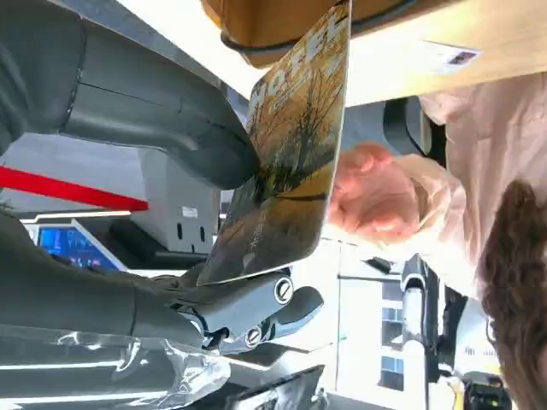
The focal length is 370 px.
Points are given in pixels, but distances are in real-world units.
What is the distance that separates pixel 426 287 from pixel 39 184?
61.91 inches

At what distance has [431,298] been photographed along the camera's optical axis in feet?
5.63

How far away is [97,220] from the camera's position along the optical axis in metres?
1.08

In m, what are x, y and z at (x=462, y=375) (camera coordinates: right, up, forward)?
(0.773, -0.700, 1.559)

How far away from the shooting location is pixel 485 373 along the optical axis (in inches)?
60.21

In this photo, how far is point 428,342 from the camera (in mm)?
1676

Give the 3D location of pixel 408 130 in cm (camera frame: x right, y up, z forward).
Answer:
(32.1, 17.9, 90.8)

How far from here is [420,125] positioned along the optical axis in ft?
3.08

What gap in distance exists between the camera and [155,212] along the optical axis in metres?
1.08

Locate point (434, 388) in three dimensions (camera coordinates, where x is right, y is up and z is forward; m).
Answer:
(0.696, -0.797, 1.642)

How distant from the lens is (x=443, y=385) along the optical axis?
162.4cm

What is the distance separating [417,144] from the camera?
3.033ft

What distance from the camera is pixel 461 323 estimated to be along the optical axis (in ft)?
5.23

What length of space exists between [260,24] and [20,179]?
0.90 metres
